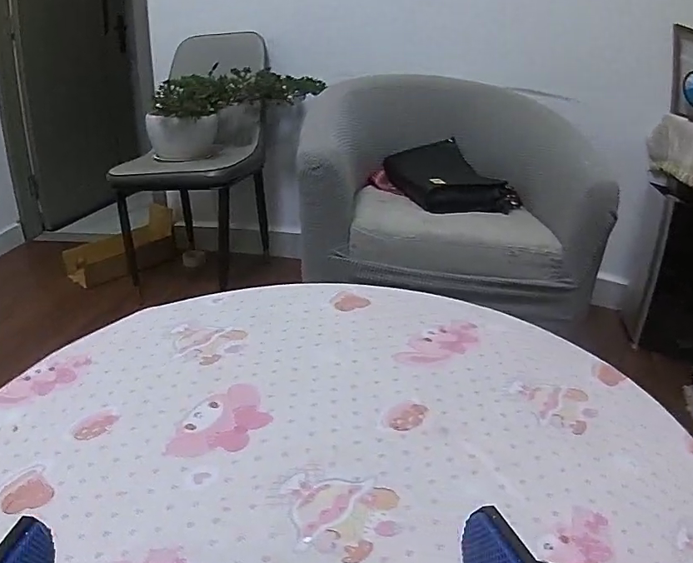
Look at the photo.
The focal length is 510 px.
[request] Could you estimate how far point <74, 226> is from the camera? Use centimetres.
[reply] 232.1 centimeters
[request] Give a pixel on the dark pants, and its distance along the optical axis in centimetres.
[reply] dark pants not found
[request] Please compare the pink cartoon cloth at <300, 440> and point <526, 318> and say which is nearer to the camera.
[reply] the pink cartoon cloth at <300, 440>
